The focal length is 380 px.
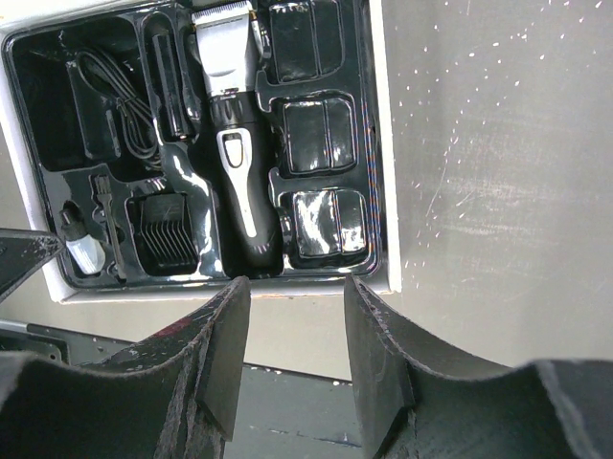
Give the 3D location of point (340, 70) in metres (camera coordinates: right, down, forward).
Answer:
(0.020, -0.097, 0.223)

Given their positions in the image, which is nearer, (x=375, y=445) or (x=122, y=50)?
(x=375, y=445)

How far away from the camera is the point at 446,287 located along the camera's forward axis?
0.969 ft

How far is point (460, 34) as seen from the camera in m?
0.253

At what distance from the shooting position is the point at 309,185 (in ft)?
0.804

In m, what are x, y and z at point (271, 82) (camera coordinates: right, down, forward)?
(-0.022, -0.095, 0.236)

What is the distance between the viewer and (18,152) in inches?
10.82

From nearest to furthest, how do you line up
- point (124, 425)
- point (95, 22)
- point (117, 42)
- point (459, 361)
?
1. point (124, 425)
2. point (459, 361)
3. point (95, 22)
4. point (117, 42)

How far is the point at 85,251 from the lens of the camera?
0.292 metres

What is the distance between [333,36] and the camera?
230mm

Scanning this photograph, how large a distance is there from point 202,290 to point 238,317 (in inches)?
6.56

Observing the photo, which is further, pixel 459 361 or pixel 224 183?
pixel 224 183

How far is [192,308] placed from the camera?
1.140ft

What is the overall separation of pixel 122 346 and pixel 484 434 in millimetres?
401

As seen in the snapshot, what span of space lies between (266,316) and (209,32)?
8.95 inches

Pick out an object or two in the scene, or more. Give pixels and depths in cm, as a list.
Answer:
- clipper [235,143]: 25.0 cm

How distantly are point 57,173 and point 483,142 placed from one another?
12.36 inches

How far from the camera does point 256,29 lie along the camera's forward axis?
23.9 cm
